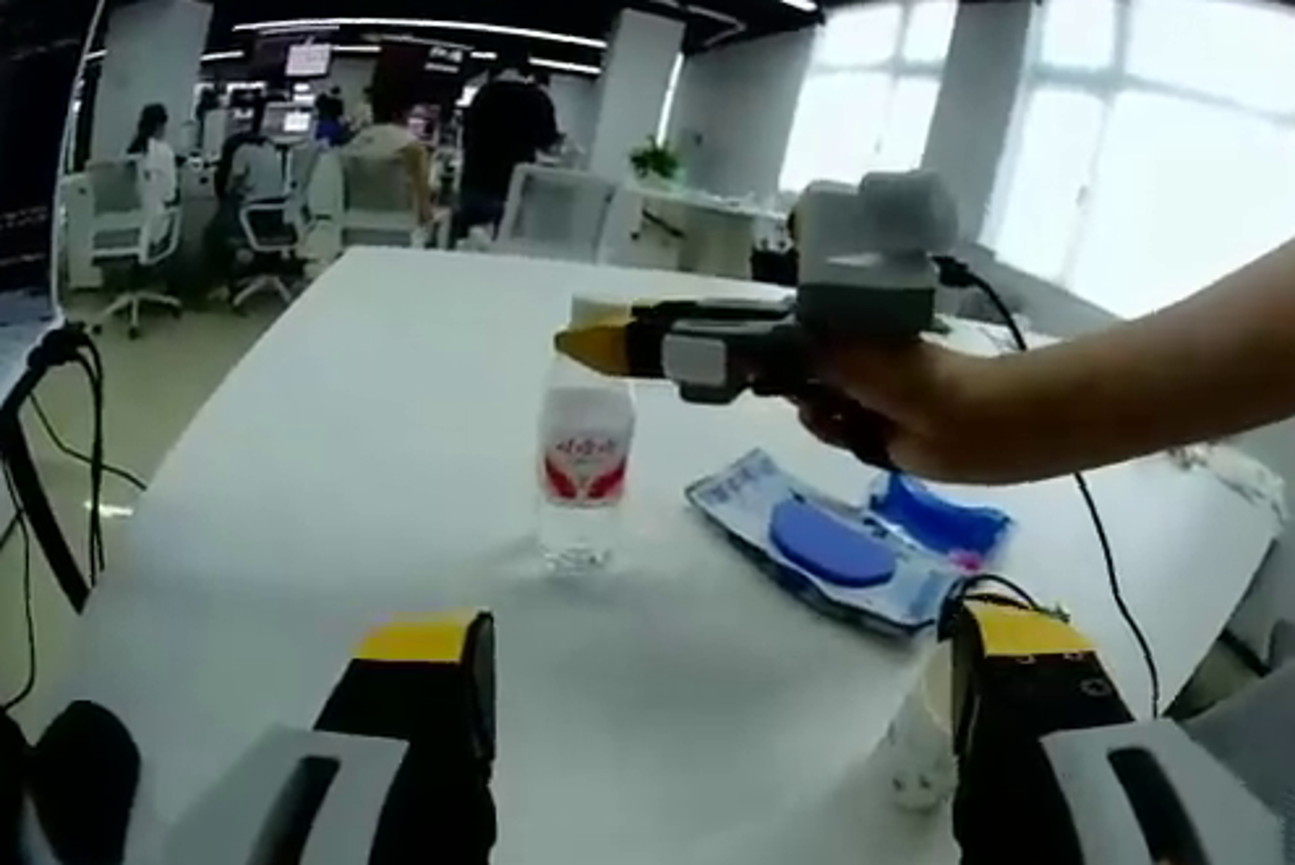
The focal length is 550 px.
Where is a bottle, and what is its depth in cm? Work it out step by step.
Pixel: (586, 429)
Edges: (538, 460), (624, 470)
Size in pixels = √((624 − 538)² + (470 − 460)²) = 87 px
Actual size ≈ 4.8 cm
Depth = focal length × actual size / size in pixels = 550 × 4.8 / 87 = 30.3 cm
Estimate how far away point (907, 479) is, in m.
0.49
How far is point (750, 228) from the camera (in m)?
3.55
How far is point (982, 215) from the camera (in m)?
2.75
